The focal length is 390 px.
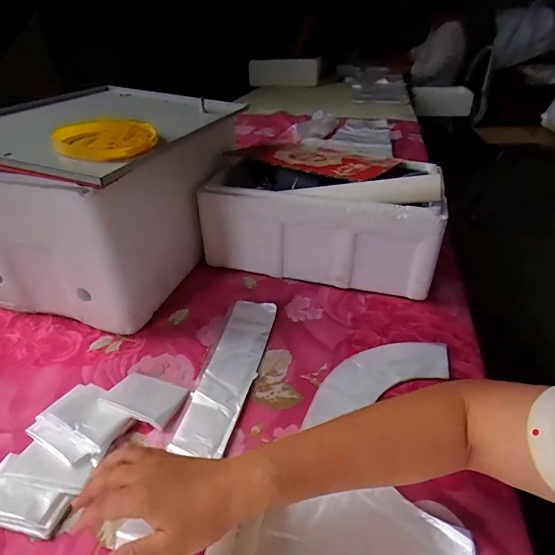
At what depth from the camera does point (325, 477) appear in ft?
1.015

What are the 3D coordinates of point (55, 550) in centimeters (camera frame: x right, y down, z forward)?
(-20.1, 24.8, 35.4)

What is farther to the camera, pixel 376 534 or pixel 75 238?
pixel 75 238

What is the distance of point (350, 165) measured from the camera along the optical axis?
0.676 meters

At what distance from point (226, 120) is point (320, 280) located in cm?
33.9

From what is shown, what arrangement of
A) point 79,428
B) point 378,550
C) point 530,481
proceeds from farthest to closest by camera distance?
point 79,428
point 378,550
point 530,481

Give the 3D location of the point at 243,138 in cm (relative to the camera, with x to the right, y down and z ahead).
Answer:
(-12.4, -51.4, 144.2)

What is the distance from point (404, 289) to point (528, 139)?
2.076m

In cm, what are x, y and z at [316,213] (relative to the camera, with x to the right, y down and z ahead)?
(5.9, -9.7, 59.4)

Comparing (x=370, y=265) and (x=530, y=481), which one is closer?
(x=530, y=481)

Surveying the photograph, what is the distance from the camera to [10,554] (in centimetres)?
35.2

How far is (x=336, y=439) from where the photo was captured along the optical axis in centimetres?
32.0

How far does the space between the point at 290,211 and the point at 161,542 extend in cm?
44.7

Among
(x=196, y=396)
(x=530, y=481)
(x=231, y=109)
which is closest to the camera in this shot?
(x=530, y=481)

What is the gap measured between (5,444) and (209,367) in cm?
23.9

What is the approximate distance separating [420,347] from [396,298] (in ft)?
0.357

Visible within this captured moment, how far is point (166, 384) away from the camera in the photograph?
502mm

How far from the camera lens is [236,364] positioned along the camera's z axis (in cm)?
52.7

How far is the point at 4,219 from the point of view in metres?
0.505

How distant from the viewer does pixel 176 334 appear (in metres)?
0.580

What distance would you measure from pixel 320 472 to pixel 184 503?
10.6 centimetres

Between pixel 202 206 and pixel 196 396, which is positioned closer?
pixel 196 396

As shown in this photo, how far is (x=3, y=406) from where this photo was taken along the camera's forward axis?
1.572 ft
